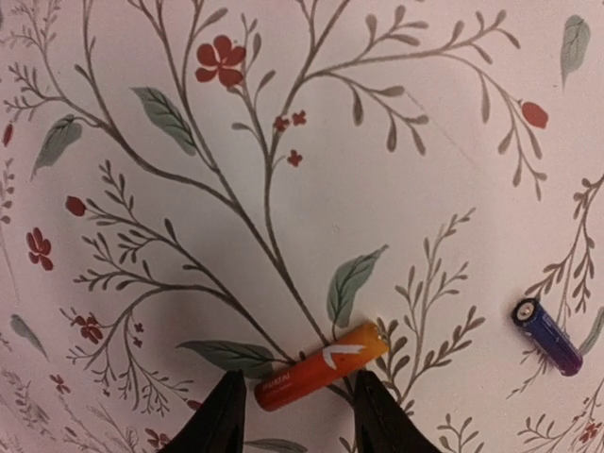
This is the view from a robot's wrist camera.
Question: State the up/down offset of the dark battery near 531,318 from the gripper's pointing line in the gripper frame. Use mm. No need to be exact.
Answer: 29 millimeters up

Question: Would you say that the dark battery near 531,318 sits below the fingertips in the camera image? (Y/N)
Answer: N

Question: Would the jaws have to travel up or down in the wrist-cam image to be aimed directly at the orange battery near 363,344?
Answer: Up

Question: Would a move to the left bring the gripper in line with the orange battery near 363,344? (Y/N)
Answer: N

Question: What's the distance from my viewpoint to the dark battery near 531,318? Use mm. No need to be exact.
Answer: 76 millimeters

